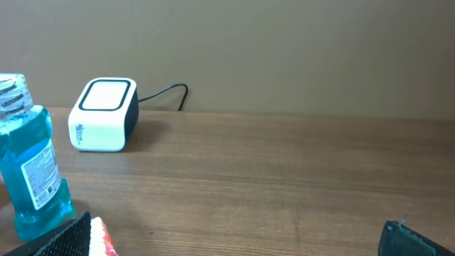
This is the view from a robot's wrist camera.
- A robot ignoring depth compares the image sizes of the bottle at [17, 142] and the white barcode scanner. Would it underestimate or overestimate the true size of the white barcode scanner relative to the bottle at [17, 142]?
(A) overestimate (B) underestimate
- B
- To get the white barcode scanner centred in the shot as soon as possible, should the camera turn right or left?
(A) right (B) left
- B
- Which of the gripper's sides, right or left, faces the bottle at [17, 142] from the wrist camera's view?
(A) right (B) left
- B
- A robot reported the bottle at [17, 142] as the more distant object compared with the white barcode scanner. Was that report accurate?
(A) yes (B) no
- B
